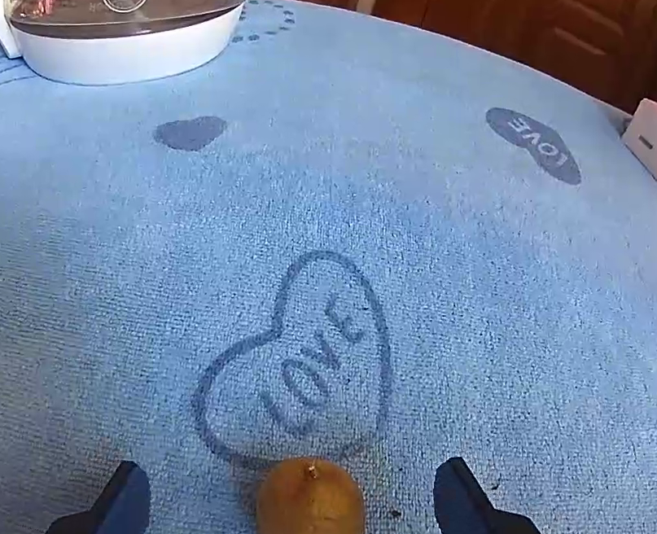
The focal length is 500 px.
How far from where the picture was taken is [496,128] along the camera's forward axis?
0.298 metres

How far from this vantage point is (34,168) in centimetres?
18.2

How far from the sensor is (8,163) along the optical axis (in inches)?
7.09

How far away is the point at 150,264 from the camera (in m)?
0.162

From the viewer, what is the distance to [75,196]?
0.575ft

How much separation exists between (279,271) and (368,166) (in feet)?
0.269

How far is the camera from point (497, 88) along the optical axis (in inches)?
13.70

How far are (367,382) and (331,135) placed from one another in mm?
134

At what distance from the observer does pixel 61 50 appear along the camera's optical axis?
22.4cm

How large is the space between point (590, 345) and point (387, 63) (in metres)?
0.228

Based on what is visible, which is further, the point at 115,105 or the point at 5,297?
the point at 115,105

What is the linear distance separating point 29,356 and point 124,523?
7.1 cm

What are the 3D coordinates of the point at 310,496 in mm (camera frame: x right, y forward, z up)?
(-4, 103, -51)

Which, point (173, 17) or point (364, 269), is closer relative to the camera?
point (364, 269)

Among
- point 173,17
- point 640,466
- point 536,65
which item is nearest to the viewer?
point 640,466

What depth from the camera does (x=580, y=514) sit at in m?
0.136

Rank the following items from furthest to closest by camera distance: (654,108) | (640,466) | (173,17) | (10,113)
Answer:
(654,108), (173,17), (10,113), (640,466)

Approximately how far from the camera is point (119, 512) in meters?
0.082

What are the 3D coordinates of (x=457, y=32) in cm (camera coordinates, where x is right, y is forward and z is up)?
(33.5, 115.9, 60.6)

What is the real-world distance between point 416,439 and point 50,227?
0.146m

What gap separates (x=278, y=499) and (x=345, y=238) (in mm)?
110

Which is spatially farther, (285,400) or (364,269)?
(364,269)

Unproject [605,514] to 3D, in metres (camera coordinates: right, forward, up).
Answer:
(0.097, 0.137, -0.080)
